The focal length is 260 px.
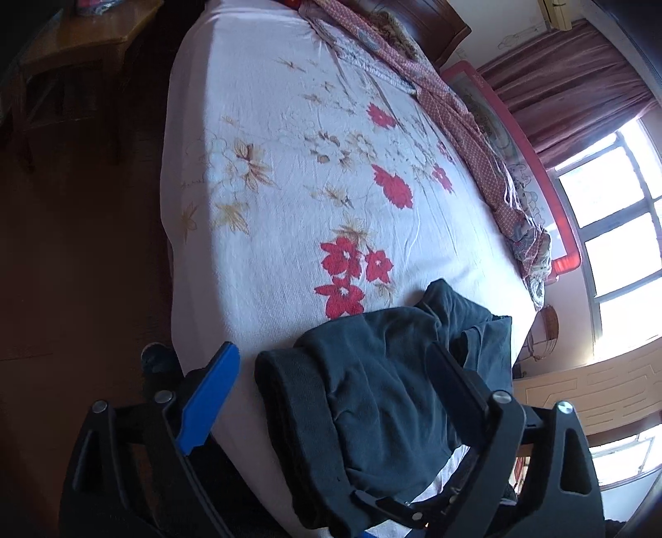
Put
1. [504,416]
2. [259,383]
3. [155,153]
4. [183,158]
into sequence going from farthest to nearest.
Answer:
[155,153] > [183,158] > [259,383] > [504,416]

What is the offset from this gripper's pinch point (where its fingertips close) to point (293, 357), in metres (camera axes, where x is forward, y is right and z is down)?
(0.043, -0.026, 0.021)

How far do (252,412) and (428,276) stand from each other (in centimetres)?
30.6

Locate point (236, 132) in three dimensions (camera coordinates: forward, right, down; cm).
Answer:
(23.4, -10.4, -16.0)

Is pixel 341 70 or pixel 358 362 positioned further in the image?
pixel 341 70

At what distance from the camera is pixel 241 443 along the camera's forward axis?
15.7 cm

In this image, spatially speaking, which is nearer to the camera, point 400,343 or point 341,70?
point 400,343

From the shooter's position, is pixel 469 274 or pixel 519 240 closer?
pixel 469 274

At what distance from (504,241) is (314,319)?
987 millimetres

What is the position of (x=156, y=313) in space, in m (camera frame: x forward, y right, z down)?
(0.598, -0.498, 0.102)

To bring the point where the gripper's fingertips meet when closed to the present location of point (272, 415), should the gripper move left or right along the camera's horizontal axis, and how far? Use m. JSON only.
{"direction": "left", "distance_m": 0.042}

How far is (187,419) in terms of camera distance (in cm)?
5.7

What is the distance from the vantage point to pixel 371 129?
42.9 centimetres

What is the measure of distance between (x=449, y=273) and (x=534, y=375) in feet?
7.304

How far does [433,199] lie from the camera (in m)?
0.488

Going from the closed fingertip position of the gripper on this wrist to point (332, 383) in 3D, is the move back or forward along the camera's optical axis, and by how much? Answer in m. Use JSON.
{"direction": "forward", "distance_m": 0.048}

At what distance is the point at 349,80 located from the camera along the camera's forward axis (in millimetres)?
481

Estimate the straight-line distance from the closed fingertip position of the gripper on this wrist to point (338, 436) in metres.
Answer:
0.091

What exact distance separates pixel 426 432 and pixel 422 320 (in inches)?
5.24

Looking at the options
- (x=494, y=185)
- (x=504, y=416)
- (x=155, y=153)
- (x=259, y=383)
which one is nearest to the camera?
(x=504, y=416)

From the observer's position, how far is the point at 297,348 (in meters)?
0.190

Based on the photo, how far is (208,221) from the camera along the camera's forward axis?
190 mm

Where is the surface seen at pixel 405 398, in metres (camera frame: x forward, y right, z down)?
(0.226, 0.074, 0.120)

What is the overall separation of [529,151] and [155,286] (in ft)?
6.750

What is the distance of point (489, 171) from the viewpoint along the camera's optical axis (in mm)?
819

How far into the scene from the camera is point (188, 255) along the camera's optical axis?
0.620 ft

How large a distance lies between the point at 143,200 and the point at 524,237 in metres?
1.417
